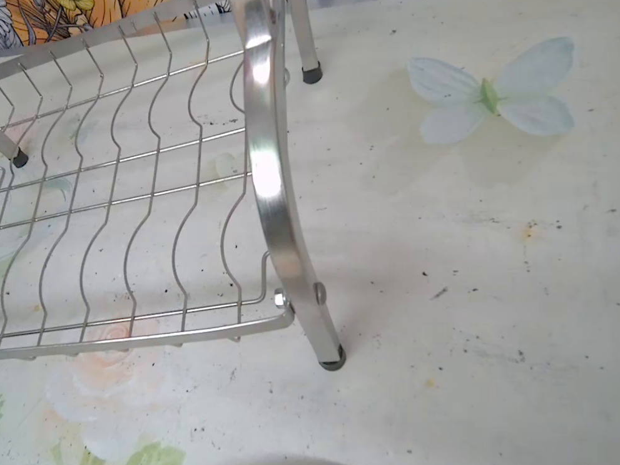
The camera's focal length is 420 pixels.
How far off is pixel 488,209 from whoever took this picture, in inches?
The distance from the camera to pixel 488,209 is 11.2 in.
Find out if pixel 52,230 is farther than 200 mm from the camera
Yep
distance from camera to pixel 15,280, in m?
Along the camera's viewing axis, pixel 15,280 is 0.328 m out.
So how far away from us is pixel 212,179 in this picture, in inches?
The depth of pixel 212,179 is 13.4 in.
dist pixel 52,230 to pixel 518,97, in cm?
The real-world distance between pixel 52,230 and pixel 518,97 is approximately 37.9 cm.
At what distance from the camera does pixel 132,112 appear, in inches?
Relative to the camera, pixel 132,112 sits at a depth of 15.8 in.
